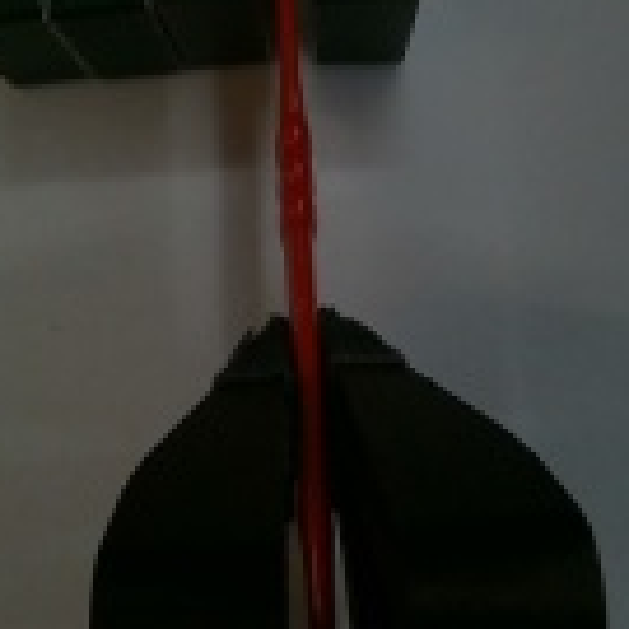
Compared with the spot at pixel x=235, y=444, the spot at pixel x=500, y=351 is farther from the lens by 79 millimeters.
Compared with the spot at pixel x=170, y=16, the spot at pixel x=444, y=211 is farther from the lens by 29 millimeters.
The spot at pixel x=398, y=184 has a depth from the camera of 172 millimeters.
